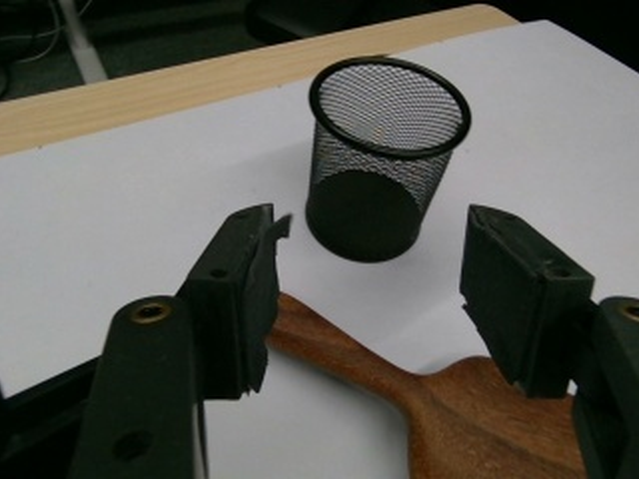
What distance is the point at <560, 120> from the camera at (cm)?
I'd say 41.0 cm.
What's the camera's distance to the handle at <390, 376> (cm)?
Depth: 21.3 cm.
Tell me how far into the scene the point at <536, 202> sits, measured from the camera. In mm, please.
Looks like 339 mm.
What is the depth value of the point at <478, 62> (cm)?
Depth: 46.2 cm.
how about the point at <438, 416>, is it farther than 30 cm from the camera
No
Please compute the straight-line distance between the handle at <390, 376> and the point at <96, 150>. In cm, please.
~27.2 cm
